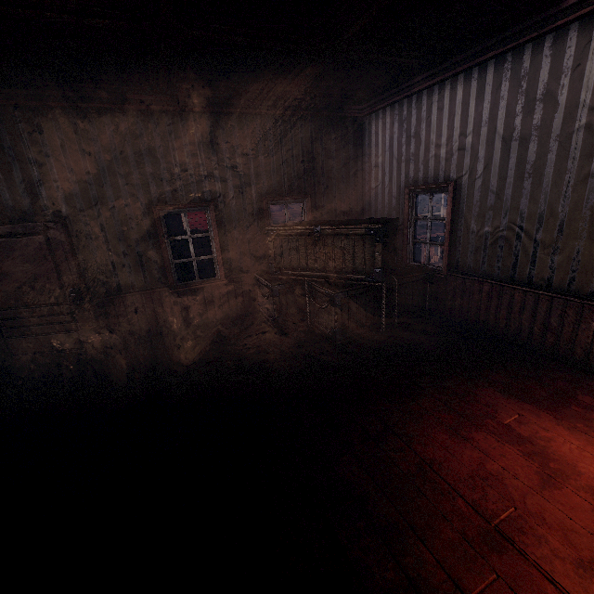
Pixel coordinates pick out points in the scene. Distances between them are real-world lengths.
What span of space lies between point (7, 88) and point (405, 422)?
6575 mm

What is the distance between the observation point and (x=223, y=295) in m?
6.05

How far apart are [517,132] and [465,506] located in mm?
4270

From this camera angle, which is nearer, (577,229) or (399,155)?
(577,229)

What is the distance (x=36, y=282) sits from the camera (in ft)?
14.5

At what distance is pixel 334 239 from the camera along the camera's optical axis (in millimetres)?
4598

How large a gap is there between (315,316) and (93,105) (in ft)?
15.5

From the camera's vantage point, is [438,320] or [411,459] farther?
[438,320]

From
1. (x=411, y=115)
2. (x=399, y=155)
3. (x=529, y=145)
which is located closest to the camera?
(x=529, y=145)

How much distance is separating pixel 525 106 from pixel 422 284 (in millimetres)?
2683

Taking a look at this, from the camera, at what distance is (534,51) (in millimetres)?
3469

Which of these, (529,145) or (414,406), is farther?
(529,145)

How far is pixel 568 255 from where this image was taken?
11.6 feet

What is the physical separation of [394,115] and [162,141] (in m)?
4.19

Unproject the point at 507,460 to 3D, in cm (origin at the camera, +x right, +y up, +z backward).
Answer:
(177, -138, -250)

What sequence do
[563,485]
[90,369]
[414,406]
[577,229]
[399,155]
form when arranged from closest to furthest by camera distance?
[563,485]
[414,406]
[577,229]
[90,369]
[399,155]

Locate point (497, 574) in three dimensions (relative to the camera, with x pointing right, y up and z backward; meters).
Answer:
(1.20, -1.67, -1.78)

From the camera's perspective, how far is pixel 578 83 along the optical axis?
10.4 feet

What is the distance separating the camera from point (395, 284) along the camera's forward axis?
480 cm

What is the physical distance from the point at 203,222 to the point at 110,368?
1795cm

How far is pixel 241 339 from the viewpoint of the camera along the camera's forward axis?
5.14 meters

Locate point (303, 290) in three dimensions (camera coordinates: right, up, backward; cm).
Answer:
(13, 13, -541)

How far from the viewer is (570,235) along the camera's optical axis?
138 inches
